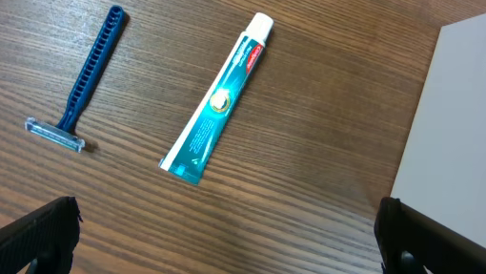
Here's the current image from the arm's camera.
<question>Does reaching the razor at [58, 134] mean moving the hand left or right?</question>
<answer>left</answer>
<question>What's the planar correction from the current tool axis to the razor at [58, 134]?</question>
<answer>left 12.3 centimetres, down 4.6 centimetres</answer>
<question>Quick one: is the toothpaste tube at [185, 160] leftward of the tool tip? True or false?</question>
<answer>true</answer>
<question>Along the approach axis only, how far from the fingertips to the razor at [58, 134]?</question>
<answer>about 11.9 centimetres</answer>
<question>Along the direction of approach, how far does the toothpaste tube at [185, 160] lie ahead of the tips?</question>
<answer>about 12.9 centimetres</answer>
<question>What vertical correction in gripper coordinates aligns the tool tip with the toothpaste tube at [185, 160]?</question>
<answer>down 7.6 centimetres</answer>
